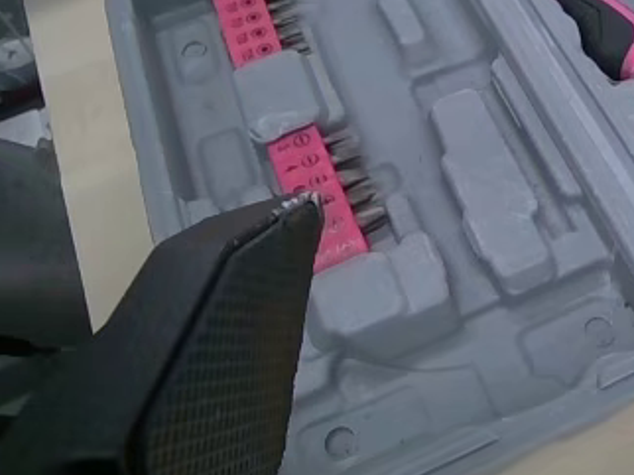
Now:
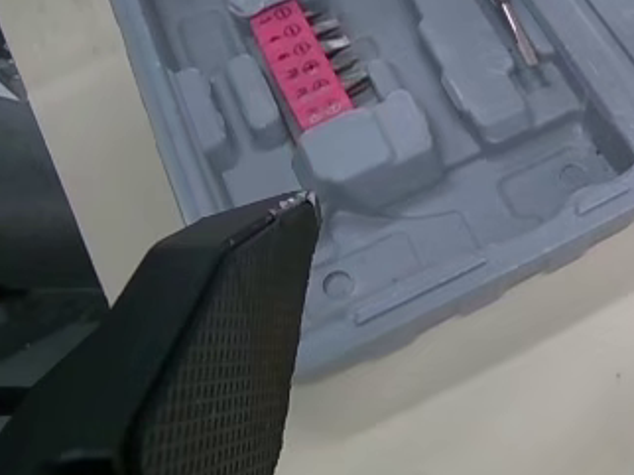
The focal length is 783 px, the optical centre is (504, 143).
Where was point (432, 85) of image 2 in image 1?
[452, 225]
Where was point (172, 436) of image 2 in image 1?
on the gripper
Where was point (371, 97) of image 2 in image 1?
[387, 235]
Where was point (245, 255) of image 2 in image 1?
on the gripper
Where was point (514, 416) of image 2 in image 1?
out of view
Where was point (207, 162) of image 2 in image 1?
hidden
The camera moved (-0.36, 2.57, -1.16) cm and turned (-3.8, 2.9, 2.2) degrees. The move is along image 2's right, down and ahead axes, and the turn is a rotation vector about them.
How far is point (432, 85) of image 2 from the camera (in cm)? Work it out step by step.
Match in image 1: (452, 225)
Lens distortion: small
With the camera's turn undone = (452, 225) rotated by (3.8, -2.9, -2.2) degrees = (415, 176)
Shift in y = 176 - 85 = 91 px
Pixels from centre = 176 - 143 = 33 px
Depth = (focal length * move down - pixels from centre * move ahead) / shift = (783 * 2.57 - 33 * (-1.16)) / 91 = (2012.31 - (-38.28)) / 91 = 2050.59 / 91 = 22.5 cm
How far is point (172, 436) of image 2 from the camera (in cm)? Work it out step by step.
Match in image 1: it moves with the camera, so can't triangulate
Depth: about 6.0 cm
